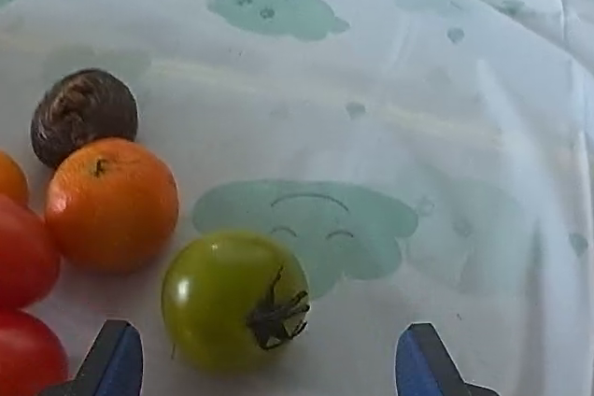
Looking at the picture, what's the actual width of the orange at [110, 198]? (Unit: cm) Tell me briefly.
Answer:
3.9 cm wide.
Jaw opening for the green tomato at [234, 300]? (Unit: cm) Tell me briefly.
Answer:
Somewhere near 3.5 cm.
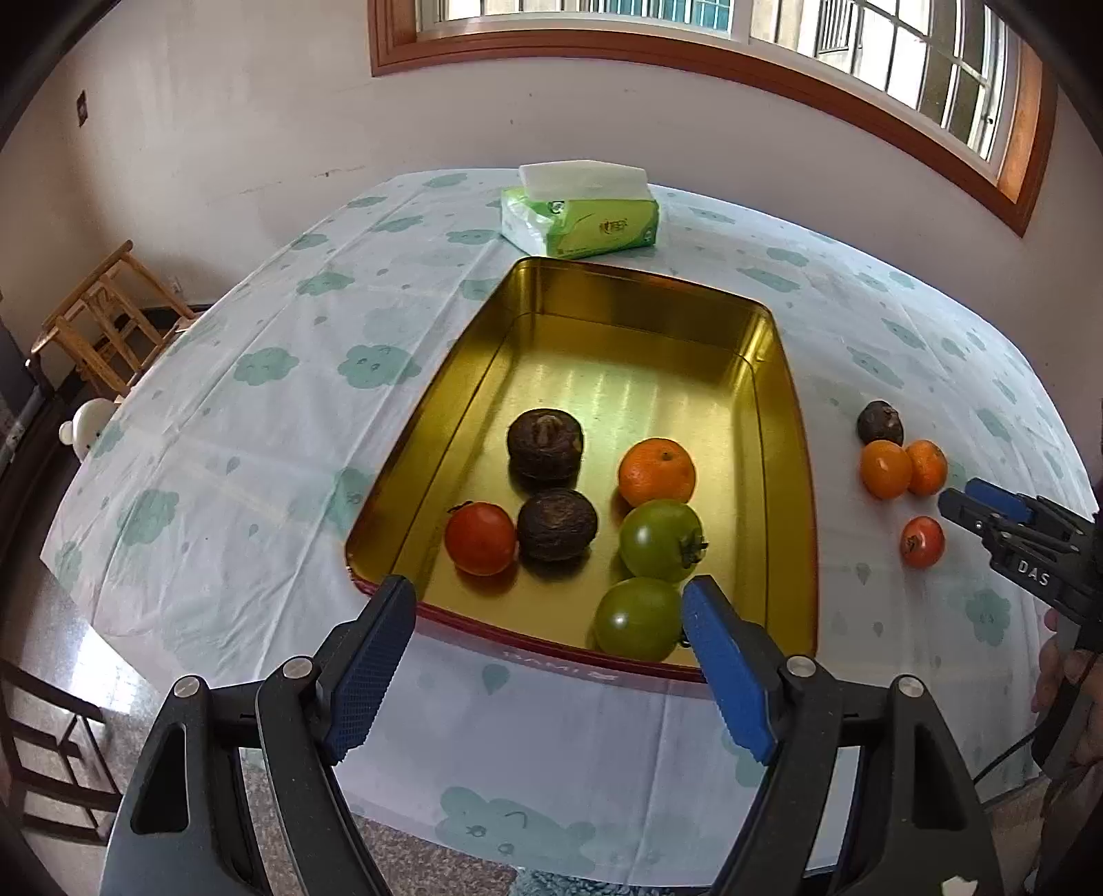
Looking at the picture, what's the actual width of the red tomato at [480, 536]? (Unit: cm) Tell me briefly.
Answer:
3.1 cm wide.
Jaw opening for the dark wrinkled fruit at [557, 521]? (Unit: cm) Tell me briefly.
Answer:
Somewhere near 3.4 cm.
